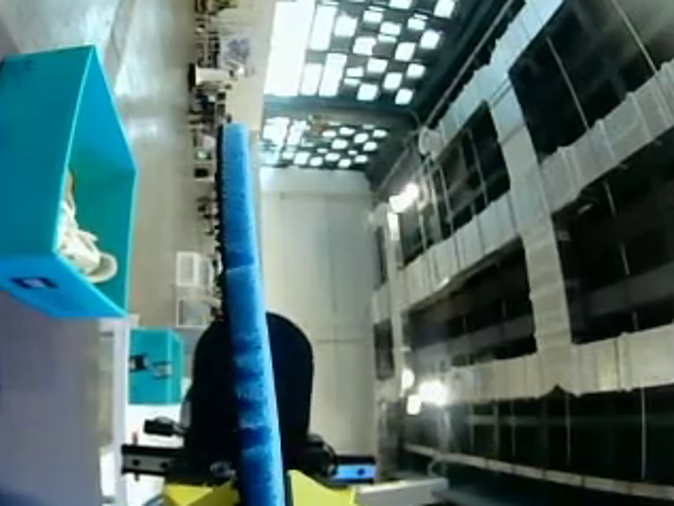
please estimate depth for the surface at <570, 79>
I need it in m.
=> about 5.490 meters
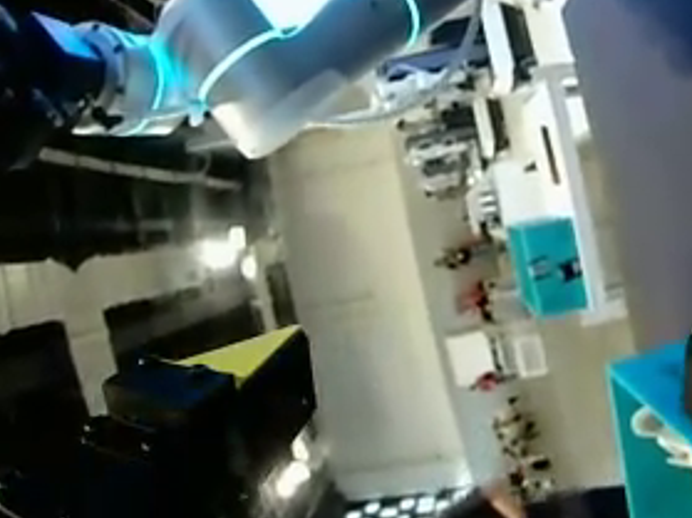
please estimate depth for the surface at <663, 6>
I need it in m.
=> about 0.481 meters
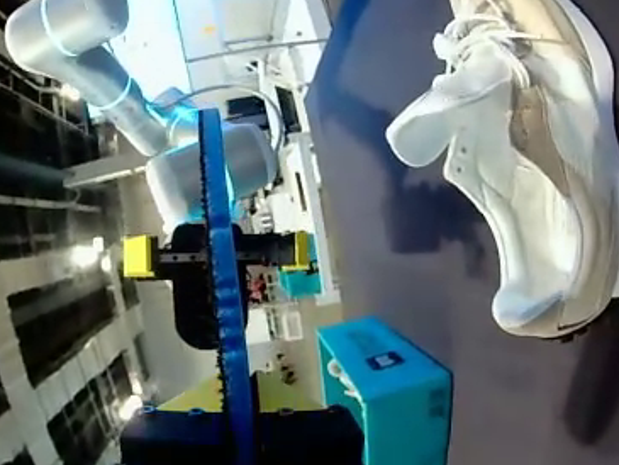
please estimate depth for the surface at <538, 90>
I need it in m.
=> about 0.161 meters
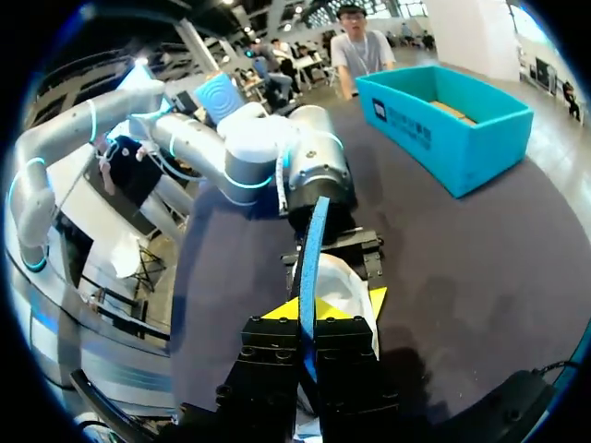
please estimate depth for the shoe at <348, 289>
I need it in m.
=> about 0.174 meters
